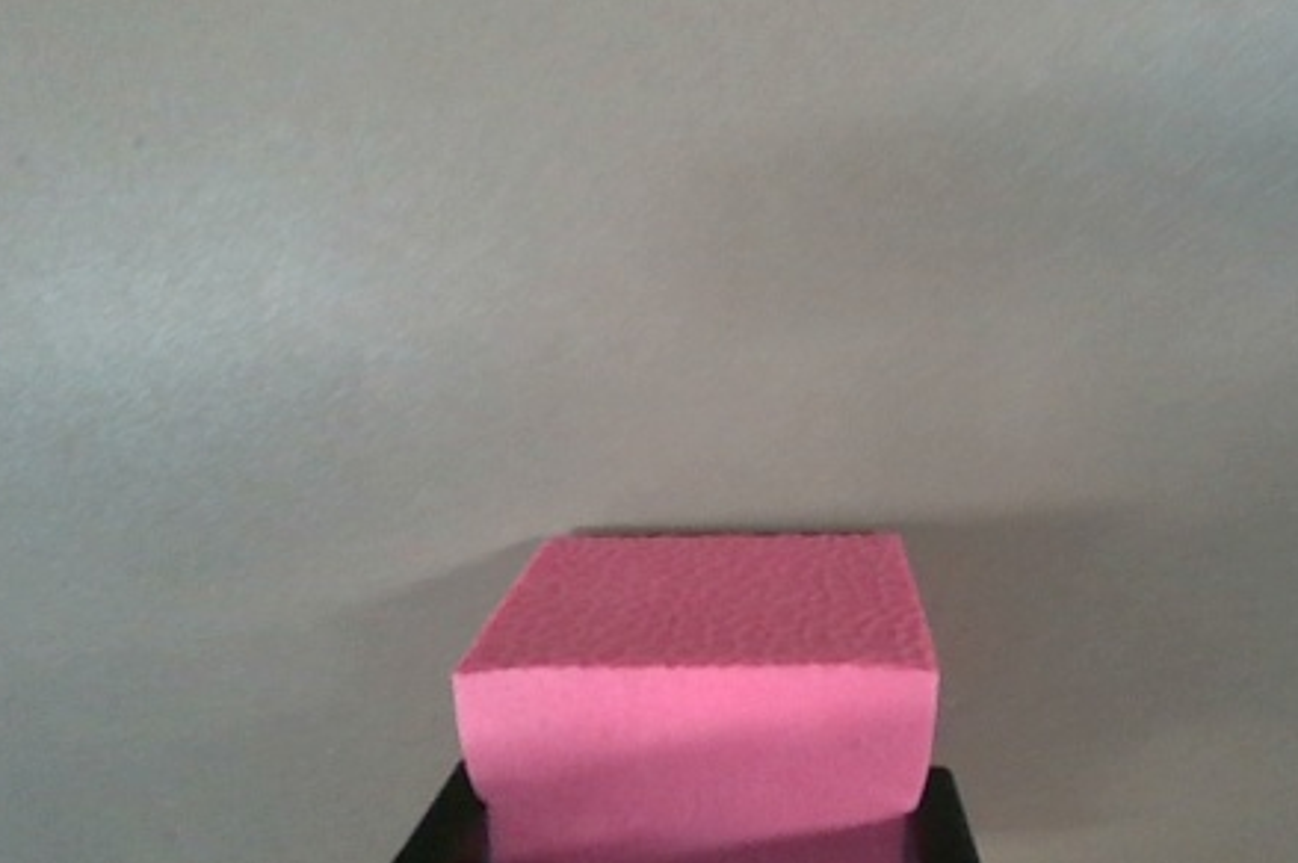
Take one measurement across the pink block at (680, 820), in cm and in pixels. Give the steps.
Actual size ≈ 5.2 cm
Edge pixels: (492, 820), (900, 820)
Size in pixels = 900 − 492 = 408 px
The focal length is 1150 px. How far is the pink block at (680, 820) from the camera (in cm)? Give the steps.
Distance from the camera = focal length × actual size ÷ size in pixels = 1150 × 5.2 ÷ 408 = 14.7 cm
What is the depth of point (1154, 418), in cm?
19.3
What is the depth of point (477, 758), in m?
0.144
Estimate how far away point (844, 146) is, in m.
0.186
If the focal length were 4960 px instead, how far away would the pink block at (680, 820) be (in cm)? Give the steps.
Distance from the camera = focal length × actual size ÷ size in pixels = 4960 × 5.2 ÷ 408 = 63.2 cm
